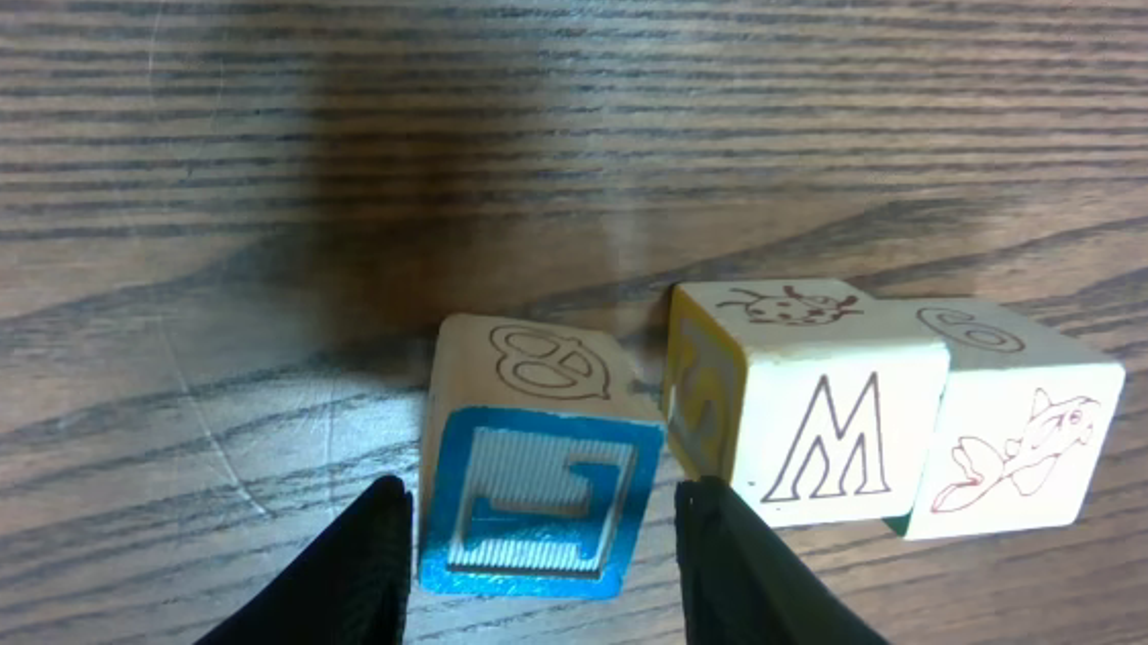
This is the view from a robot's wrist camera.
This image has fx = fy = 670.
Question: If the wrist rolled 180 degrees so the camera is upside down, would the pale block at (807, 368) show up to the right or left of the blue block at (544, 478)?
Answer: left

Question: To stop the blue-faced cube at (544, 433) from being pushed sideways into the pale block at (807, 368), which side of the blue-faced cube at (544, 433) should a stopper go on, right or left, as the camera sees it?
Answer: right

